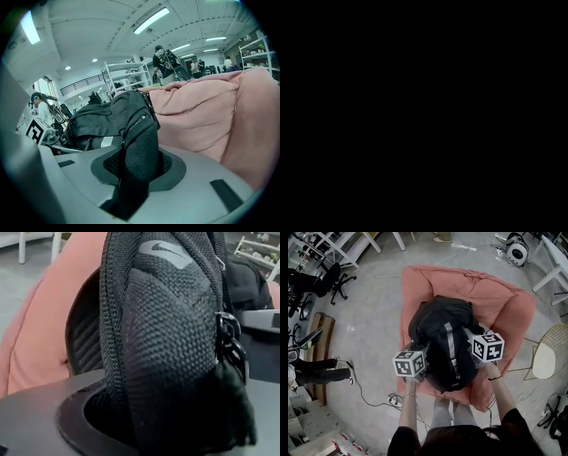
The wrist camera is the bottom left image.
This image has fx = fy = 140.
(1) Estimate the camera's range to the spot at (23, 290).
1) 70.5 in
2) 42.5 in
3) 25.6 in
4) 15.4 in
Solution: 2
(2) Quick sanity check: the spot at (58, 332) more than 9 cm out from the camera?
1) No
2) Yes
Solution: 2
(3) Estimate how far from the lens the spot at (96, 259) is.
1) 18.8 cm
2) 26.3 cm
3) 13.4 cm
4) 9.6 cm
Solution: 1
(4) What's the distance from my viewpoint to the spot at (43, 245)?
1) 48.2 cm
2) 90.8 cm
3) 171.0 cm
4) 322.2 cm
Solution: 3
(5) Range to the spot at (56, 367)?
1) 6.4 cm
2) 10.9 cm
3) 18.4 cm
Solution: 3
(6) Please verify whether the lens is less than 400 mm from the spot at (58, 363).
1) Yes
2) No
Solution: 1
